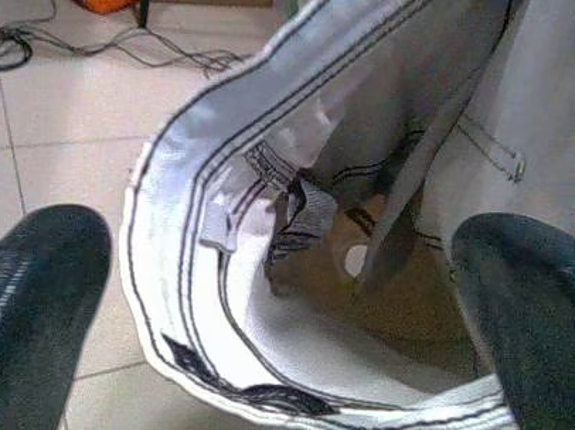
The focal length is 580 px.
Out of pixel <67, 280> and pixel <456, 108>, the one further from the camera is pixel <456, 108>.
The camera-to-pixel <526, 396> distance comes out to 8.7 centimeters.
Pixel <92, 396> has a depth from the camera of 83.4 centimeters.
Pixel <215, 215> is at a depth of 26.8 centimeters.
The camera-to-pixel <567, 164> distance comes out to 22.7 centimeters.
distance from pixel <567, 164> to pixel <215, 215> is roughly 14.6 centimeters
